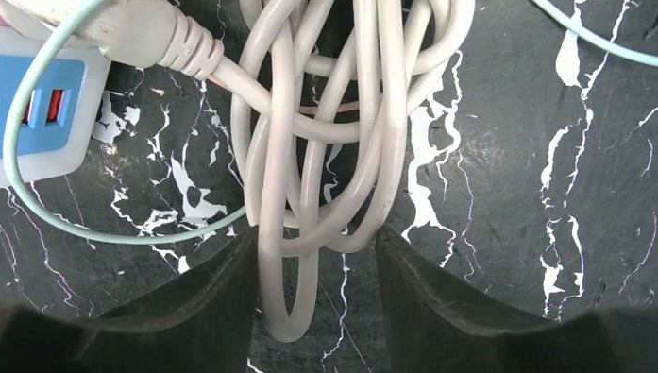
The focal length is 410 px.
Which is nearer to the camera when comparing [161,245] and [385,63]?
[385,63]

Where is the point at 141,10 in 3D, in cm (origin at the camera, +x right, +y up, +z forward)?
(-4.6, 4.3, 9.8)

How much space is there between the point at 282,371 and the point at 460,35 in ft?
0.601

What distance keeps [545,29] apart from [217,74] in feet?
0.381

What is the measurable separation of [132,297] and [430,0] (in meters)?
0.186

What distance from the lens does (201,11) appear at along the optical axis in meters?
0.147

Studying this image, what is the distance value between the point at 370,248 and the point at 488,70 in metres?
0.088

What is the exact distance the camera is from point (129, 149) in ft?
0.556

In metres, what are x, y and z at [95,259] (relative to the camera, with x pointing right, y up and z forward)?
(-0.111, -0.034, 0.192)

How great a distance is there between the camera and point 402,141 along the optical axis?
125mm

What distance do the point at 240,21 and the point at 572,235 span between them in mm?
164

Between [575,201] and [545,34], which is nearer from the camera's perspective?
[545,34]

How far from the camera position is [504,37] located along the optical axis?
148mm

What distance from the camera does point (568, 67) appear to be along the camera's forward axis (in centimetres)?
15.1

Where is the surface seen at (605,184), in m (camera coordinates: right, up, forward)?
(0.115, 0.001, 0.169)

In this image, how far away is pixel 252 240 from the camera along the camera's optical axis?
124mm

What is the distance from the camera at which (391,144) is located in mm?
125

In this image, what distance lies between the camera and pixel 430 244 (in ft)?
0.601

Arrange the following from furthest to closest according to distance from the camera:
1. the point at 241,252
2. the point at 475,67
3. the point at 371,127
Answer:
the point at 475,67, the point at 371,127, the point at 241,252

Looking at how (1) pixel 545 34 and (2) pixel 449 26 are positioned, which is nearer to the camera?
(2) pixel 449 26

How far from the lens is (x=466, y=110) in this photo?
0.521 ft

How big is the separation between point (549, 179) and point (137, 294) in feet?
0.643

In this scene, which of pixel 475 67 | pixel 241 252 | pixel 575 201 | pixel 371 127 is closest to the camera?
pixel 241 252
